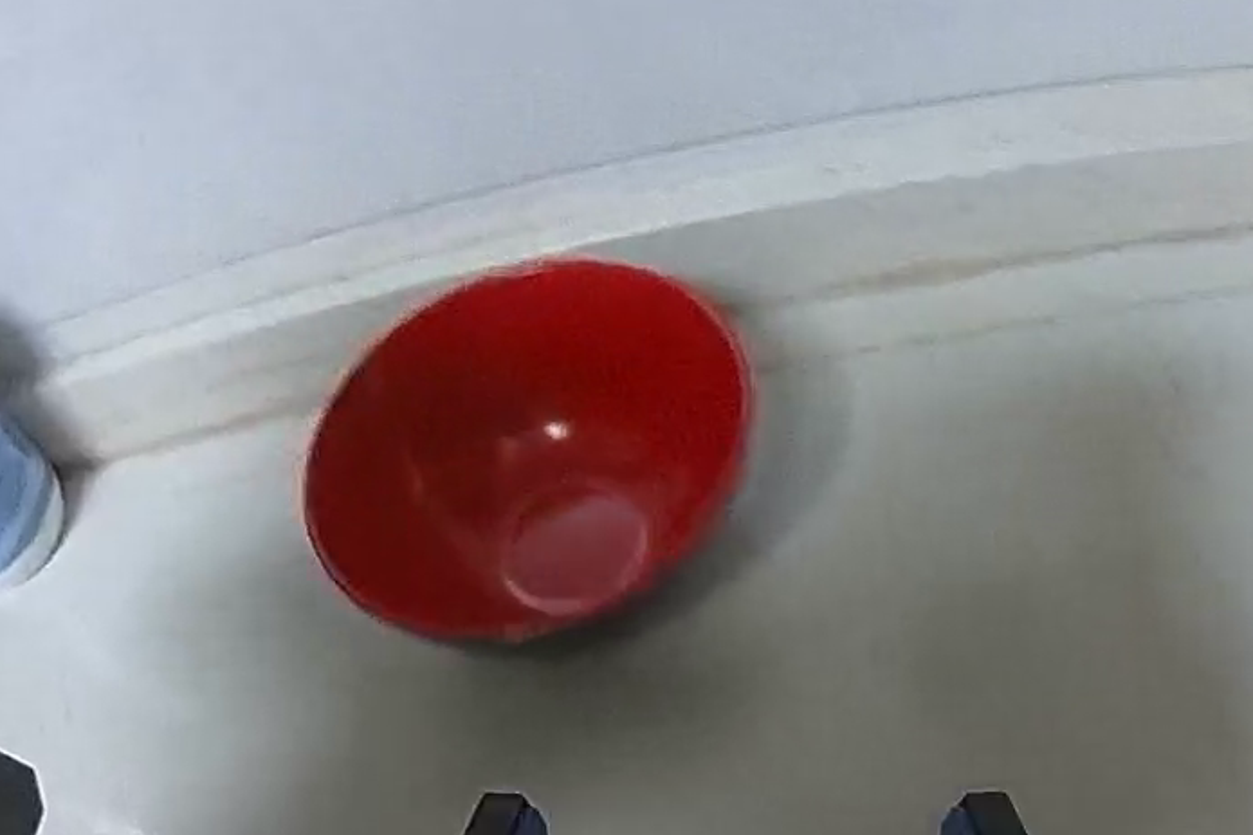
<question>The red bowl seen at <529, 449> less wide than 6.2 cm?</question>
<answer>no</answer>
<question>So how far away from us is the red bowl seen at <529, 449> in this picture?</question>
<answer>12.8 in</answer>
